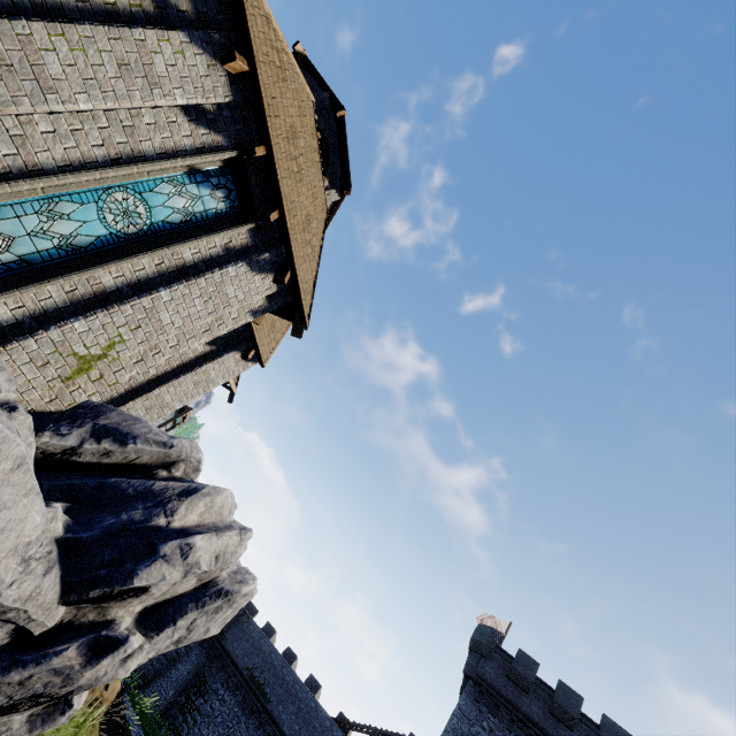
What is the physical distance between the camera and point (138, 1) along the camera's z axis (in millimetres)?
5684

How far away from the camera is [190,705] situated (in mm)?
26484

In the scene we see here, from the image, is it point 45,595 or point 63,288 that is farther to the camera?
point 63,288

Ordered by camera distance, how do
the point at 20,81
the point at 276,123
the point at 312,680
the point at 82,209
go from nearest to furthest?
the point at 20,81 < the point at 82,209 < the point at 276,123 < the point at 312,680

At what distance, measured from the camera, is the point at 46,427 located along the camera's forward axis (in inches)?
247

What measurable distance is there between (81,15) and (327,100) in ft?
29.8

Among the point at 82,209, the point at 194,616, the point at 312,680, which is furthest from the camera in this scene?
the point at 312,680

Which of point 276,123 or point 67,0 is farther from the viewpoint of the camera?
point 276,123

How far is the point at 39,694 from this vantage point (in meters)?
5.67

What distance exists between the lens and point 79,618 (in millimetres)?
6055

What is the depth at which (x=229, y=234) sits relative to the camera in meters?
7.89

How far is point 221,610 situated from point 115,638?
2.00 m

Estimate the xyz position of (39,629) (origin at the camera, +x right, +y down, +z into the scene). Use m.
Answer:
(-4.96, 3.95, 5.56)

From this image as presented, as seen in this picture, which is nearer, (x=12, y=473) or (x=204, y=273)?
(x=12, y=473)

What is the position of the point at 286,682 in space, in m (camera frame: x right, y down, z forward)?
(-5.89, 22.86, 26.75)

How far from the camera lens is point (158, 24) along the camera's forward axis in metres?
5.95

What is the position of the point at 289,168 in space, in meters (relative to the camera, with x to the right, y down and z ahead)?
(-1.83, -4.63, 8.53)

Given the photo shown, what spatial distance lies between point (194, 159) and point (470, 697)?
3082cm

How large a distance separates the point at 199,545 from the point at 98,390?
3532 mm

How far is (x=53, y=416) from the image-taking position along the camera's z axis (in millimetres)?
6508

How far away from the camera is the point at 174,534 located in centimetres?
695

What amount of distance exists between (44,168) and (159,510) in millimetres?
5946

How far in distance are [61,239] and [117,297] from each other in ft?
3.84
